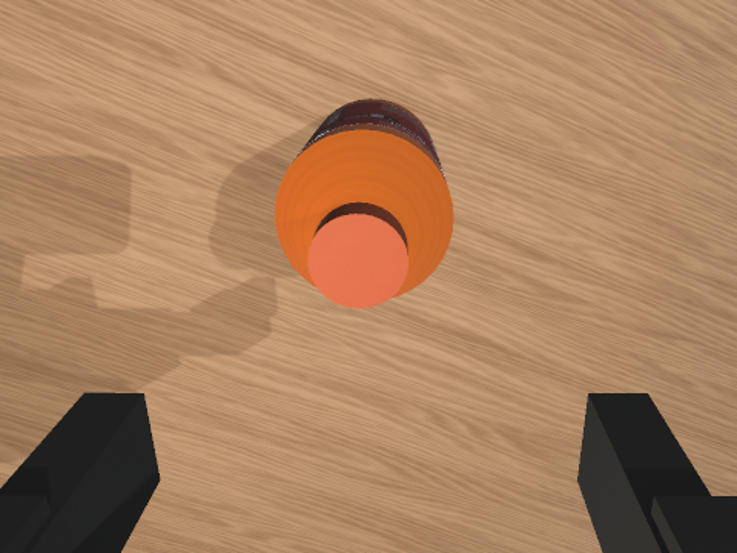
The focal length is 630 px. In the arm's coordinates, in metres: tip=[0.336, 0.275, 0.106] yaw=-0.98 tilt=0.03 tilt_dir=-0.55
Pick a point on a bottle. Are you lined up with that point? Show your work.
Bottle: pixel (364, 198)
Where the gripper would land: (378, 277)
Error right in the picture ≈ -0.004 m
Error up in the picture ≈ 0.019 m
Picture right, in the arm's axes = (cos(yaw), sin(yaw)) = (cos(-0.98), sin(-0.98)) = (0.557, -0.830)
Picture up, in the arm's axes = (-sin(yaw), cos(yaw)) = (0.830, 0.557)
Move = error right · picture right + error up · picture up = -0.004 · (0.557, -0.830) + 0.019 · (0.830, 0.557) = (0.014, 0.014) m
Goal = tip + move = (0.336, 0.275) + (0.014, 0.014) = (0.350, 0.289) m
Distance to move = √(0.014² + 0.014²) = 0.01980 m
Lined up (within 0.02 m)? 0.01980 < 0.02, so yes
